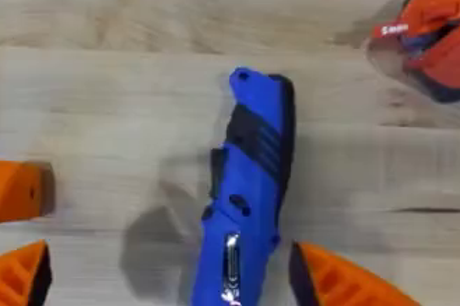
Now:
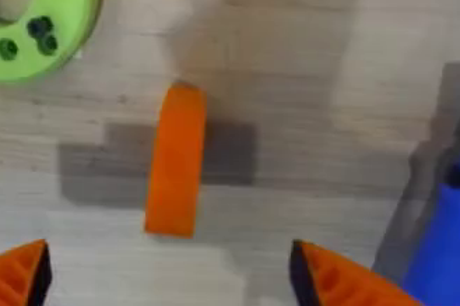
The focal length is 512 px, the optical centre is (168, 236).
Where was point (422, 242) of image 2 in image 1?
[198, 268]
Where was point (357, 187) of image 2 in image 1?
[155, 235]
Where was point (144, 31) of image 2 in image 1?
[1, 130]
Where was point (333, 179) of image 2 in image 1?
[137, 229]
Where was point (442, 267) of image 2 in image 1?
[204, 279]
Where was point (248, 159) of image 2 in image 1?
[75, 215]
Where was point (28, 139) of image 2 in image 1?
out of view
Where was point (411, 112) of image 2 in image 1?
[182, 179]
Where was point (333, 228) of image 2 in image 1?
[143, 268]
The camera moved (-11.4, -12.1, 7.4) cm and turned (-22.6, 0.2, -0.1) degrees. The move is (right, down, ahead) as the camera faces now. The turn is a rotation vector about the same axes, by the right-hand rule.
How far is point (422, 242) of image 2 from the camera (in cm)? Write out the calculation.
Same point in image 1: (198, 268)
Lens distortion: small
Without the rotation = (198, 268) rotated by (22.6, -0.2, 0.1) degrees = (198, 60)
Disparity in x = 198 - 422 = -224 px
Pixels from centre = 198 - 168 = 30 px
Depth = (focal length × move right - pixels from centre × move ahead) / disparity = (512 × (-11.4) - 30 × 7.4) / (-224) = (-5836.8 - 222) / (-224) = -6058.8 / (-224) = 27.0 cm
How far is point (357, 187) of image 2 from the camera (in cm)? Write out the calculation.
Same point in image 1: (155, 235)
Lens distortion: small
Without the rotation = (155, 235) rotated by (22.6, -0.2, 0.1) degrees = (152, 22)
Disparity in x = 152 - 357 = -205 px
Pixels from centre = 152 - 168 = -16 px
Depth = (focal length × move right - pixels from centre × move ahead) / disparity = (512 × (-11.4) - (-16) × 7.4) / (-205) = (-5836.8 - (-118.4)) / (-205) = -5718.4 / (-205) = 27.9 cm
